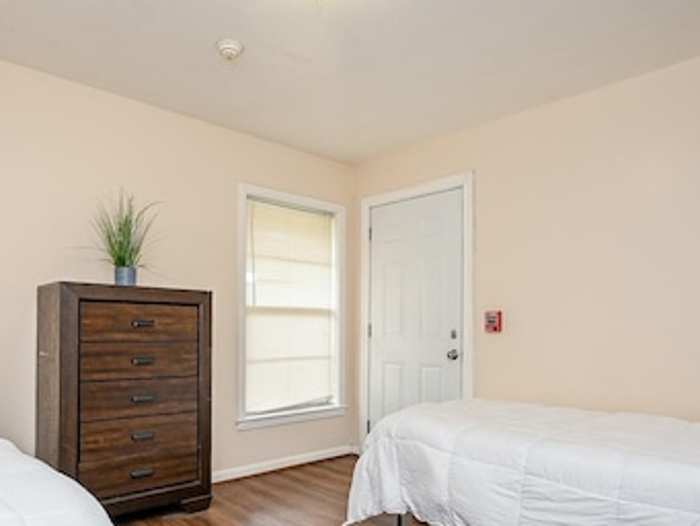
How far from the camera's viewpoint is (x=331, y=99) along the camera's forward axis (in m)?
3.38

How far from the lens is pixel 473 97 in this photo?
3410 mm

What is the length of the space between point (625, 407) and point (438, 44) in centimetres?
222

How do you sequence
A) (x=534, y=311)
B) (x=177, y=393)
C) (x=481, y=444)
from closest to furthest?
1. (x=481, y=444)
2. (x=177, y=393)
3. (x=534, y=311)

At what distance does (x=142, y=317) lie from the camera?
2.72 m

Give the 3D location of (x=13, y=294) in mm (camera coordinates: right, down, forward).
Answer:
(-1844, 182, 2710)

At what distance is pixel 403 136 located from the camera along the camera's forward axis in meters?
4.04

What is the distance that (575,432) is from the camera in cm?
231

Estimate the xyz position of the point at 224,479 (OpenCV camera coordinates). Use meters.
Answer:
(-0.88, 1.52, 3.42)

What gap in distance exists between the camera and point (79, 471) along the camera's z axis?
238 cm

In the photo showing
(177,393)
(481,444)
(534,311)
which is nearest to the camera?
(481,444)

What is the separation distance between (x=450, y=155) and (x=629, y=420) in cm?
219

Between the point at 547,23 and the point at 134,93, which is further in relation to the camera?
the point at 134,93

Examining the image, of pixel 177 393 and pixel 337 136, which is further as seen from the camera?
pixel 337 136

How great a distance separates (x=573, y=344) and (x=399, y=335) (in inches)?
51.9

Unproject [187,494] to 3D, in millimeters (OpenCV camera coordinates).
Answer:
(-932, 1328, 2767)

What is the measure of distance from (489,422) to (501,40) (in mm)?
1869

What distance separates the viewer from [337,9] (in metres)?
2.48

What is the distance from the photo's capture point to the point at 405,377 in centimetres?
405

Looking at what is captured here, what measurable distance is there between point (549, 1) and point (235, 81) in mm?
1640

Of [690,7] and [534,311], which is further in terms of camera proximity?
[534,311]

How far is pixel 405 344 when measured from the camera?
409 cm

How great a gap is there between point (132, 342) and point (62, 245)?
0.77 metres
